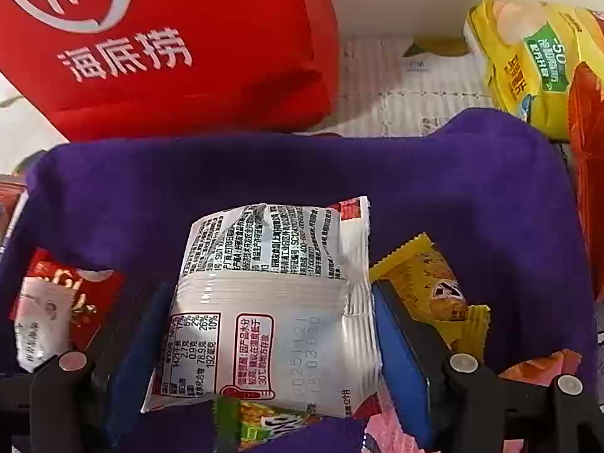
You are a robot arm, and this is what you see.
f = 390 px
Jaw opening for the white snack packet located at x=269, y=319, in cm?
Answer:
Close to 6 cm.
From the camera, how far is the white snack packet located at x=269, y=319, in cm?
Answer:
Around 10 cm.
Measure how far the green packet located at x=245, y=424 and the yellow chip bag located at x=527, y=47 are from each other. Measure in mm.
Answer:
Best guess: 244 mm.
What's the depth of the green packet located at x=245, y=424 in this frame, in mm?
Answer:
Estimated at 127 mm.
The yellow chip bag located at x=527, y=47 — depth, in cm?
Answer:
It's about 18 cm away.
